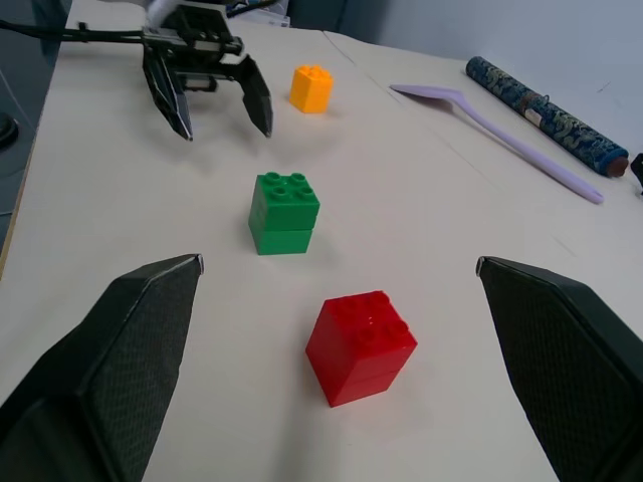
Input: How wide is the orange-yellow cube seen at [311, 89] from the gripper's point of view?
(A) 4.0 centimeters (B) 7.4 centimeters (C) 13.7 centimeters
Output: A
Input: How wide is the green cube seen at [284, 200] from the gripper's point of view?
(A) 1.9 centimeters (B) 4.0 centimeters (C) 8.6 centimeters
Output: B
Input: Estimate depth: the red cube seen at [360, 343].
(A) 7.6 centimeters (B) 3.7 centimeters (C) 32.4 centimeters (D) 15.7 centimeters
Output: D
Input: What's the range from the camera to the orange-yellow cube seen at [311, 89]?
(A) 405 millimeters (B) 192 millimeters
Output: A
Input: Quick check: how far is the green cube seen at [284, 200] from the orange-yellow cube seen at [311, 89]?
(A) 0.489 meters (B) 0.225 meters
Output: B
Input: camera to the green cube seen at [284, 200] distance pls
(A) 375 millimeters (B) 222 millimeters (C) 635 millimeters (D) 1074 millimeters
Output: B
